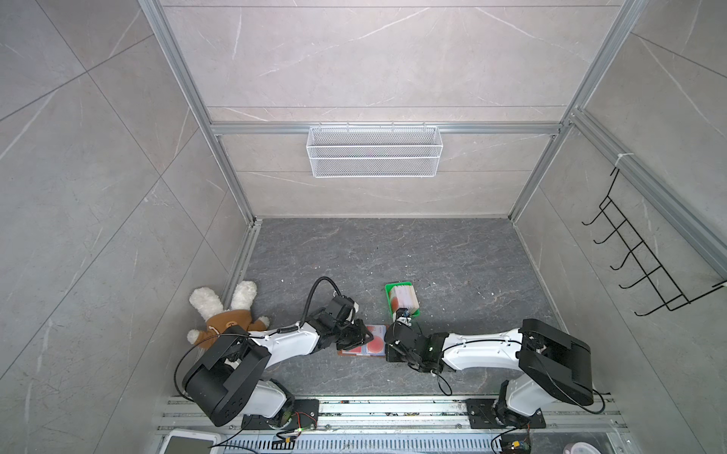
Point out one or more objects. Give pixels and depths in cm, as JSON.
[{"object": "aluminium front rail", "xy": [336, 414], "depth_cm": 76.3}, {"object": "white tablet device", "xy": [178, 440], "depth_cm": 67.3}, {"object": "black wire hook rack", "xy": [673, 296], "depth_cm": 59.1}, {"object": "white wire mesh basket", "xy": [329, 157], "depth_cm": 95.6}]
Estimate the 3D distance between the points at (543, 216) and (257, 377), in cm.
110.9
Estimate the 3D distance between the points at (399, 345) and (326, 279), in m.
0.28
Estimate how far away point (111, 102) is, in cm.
59.9
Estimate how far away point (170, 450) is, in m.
0.67
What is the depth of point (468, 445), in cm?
71.1
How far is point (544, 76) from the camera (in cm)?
83.2
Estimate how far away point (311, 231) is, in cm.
118.7
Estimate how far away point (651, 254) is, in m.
0.65
